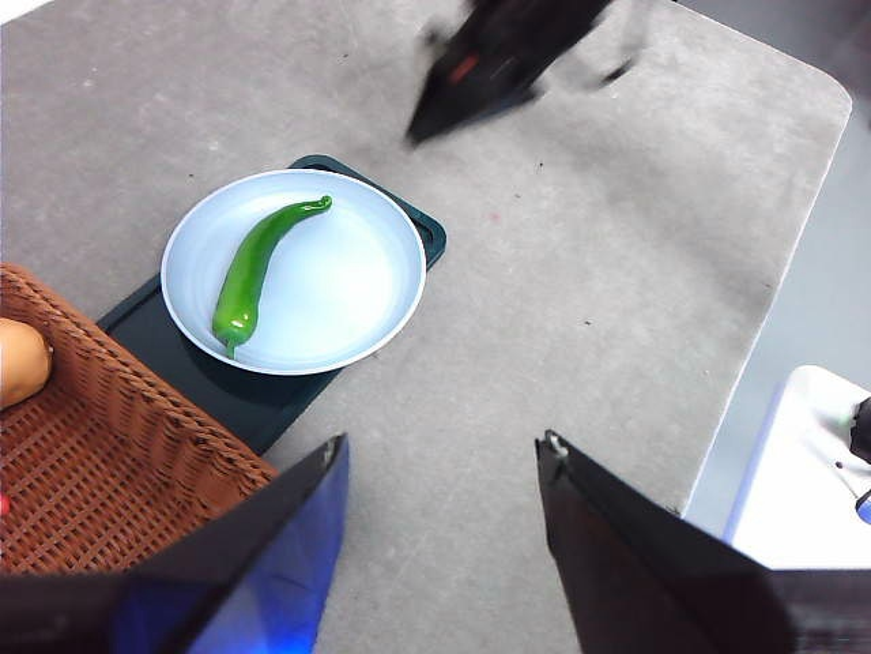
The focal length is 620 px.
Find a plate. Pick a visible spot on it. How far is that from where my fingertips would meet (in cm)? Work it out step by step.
Where the fingertips would meet: at (445, 452), depth ≈ 13.3 cm
Plate: at (346, 275), depth ≈ 51.0 cm
Forward = object depth - fingertip depth = 51.0 - 13.3 = 37.7 cm
Right of the fingertips ≈ -8.2 cm
Down from the fingertips ≈ -7.0 cm
Straight-line distance = sqrt(forward^2 + right^2 + down^2) = sqrt(37.7^2 + (-8.2)^2 + (-7.0)^2) = 39.2 cm
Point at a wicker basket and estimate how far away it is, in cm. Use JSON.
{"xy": [116, 469], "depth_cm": 40.3}
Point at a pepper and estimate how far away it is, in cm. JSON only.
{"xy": [234, 320], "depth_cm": 45.2}
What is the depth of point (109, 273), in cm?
48.9
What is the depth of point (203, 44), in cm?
63.8
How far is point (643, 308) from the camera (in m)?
0.535
